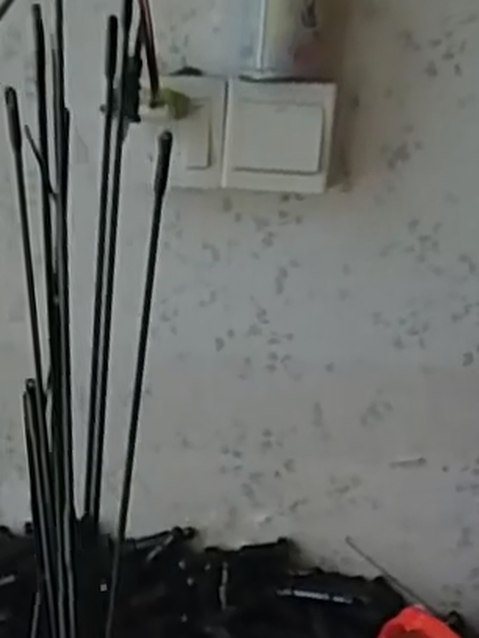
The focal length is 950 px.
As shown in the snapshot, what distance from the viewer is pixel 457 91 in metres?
0.831

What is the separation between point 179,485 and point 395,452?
208mm

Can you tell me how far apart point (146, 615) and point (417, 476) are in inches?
11.37

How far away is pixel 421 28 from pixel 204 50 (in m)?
0.176

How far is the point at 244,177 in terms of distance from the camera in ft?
2.666

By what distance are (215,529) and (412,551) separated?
19.2 centimetres

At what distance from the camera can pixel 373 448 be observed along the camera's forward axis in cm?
89.2

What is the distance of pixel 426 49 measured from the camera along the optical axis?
32.50 inches

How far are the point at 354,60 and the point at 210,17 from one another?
123 mm

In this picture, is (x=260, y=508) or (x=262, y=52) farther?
(x=260, y=508)

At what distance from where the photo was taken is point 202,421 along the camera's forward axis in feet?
2.956

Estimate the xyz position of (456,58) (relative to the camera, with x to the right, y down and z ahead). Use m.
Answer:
(0.172, -0.205, 0.822)

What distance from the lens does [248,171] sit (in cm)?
81.2

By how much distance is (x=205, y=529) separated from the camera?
3.048ft

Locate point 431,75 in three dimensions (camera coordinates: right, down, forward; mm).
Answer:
(154, -195, 830)

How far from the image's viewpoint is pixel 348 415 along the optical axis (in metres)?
0.889

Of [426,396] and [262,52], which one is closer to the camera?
[262,52]

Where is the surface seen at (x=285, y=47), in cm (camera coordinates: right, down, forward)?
(3.4, -20.6, 77.7)

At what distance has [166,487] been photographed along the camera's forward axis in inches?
36.30

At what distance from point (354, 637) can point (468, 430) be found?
0.220 m

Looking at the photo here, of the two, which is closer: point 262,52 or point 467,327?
point 262,52
